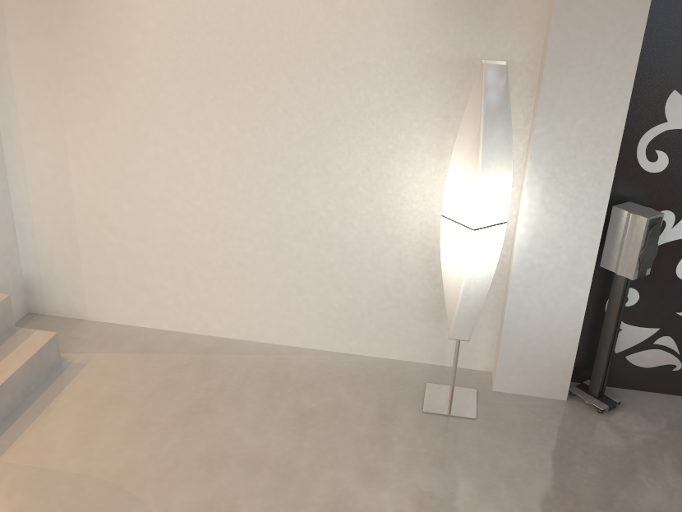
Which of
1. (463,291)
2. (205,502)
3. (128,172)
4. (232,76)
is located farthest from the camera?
(128,172)

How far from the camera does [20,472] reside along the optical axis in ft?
10.7

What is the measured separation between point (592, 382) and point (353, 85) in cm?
204

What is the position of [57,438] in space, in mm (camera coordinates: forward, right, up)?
(3484, -1361, -877)

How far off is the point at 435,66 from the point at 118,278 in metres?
2.24

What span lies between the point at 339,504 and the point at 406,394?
3.07 ft

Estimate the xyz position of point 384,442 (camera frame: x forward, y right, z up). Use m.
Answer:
(3.56, 0.22, -0.92)

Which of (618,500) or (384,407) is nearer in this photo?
(618,500)

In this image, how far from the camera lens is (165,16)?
3.74 m

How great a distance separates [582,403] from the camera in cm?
395

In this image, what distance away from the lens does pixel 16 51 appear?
3.95 m

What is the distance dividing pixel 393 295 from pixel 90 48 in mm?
2098

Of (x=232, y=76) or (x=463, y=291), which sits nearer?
(x=463, y=291)

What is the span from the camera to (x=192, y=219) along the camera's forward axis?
13.6 feet

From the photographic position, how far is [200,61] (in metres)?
3.80

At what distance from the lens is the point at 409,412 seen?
150 inches

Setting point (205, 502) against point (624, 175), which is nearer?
point (205, 502)

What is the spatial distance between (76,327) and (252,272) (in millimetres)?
1188

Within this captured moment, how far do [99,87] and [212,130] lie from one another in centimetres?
65

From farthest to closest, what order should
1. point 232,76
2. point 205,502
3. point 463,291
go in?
point 232,76
point 463,291
point 205,502

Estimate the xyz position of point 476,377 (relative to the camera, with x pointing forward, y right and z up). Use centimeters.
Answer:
(414, 77, -70)

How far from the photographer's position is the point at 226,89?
3.83m

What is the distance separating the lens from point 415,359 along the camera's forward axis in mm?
4263
